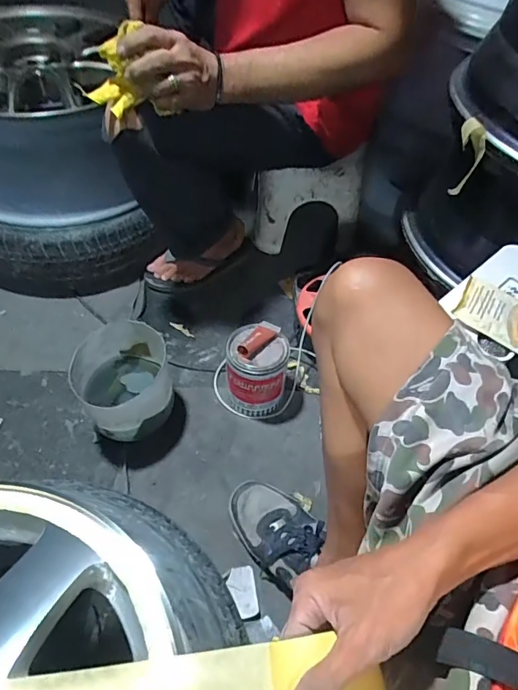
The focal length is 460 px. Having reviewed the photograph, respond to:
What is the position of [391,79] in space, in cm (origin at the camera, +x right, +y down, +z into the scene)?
(22.0, -43.9, 78.6)

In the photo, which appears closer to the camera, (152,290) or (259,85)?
(259,85)

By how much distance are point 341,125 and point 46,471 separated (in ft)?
2.59

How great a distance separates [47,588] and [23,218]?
0.72 metres

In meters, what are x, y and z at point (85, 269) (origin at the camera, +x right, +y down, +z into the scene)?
(-0.350, -0.150, 0.930)

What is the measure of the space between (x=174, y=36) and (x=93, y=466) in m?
0.64

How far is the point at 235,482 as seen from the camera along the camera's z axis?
748 mm

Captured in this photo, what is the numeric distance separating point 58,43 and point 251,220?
0.51 m

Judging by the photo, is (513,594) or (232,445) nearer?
(513,594)

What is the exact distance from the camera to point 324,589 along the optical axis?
312 millimetres

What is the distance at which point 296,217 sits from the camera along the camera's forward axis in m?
1.07

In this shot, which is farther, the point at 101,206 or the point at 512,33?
the point at 101,206

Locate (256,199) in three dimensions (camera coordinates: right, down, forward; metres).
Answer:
(-0.007, -0.323, 1.043)

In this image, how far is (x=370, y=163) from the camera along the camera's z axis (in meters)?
0.99

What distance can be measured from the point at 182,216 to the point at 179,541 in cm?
64.0

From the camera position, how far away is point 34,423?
2.620 feet

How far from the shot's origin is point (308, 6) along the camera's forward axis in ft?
2.42

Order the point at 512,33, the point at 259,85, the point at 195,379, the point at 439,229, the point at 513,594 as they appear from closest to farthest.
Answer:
the point at 513,594, the point at 512,33, the point at 259,85, the point at 439,229, the point at 195,379

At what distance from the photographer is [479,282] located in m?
0.55

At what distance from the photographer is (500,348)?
1.633 feet

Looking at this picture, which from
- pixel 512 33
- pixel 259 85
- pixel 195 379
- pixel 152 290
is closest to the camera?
pixel 512 33

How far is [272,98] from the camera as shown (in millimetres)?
731

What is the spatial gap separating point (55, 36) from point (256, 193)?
49.8cm
